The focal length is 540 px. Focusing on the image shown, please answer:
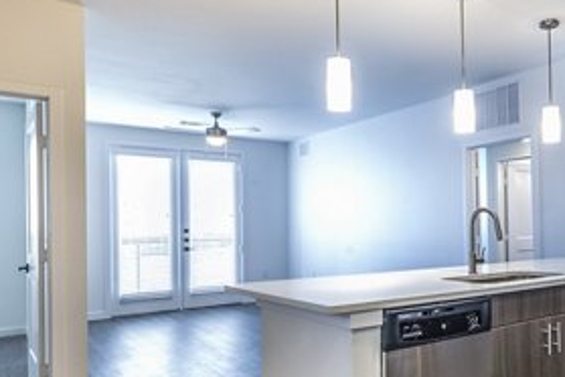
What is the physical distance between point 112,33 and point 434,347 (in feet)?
11.3

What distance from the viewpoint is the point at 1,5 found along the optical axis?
3.76 metres

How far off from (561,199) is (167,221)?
562 cm

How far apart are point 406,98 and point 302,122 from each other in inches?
73.4

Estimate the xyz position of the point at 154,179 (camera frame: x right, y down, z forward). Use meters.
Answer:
(-1.68, -0.08, 8.27)

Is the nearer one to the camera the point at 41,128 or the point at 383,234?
the point at 41,128

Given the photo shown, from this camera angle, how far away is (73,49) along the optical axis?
3.92 m

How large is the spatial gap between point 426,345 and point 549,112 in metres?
1.79

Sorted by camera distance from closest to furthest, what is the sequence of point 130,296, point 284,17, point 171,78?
point 284,17, point 171,78, point 130,296

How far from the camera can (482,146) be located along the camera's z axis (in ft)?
17.4

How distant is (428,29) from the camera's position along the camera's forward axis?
3.91 meters

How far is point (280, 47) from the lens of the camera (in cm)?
450

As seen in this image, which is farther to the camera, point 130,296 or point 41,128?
point 130,296

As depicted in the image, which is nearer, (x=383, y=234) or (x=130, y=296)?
(x=383, y=234)

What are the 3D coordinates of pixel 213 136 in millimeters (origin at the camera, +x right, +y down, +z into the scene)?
(-751, -593, 7053)

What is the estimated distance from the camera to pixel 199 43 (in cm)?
454

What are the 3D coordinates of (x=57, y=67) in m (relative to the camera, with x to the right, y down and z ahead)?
(-1.32, -0.72, 3.87)

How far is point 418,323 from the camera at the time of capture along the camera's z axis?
2023 millimetres

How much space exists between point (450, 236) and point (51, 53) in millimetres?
3865

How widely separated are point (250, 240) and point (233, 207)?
1.83 ft

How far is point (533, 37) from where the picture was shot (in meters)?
3.95

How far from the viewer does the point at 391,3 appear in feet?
11.5

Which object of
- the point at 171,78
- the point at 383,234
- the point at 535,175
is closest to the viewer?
the point at 535,175
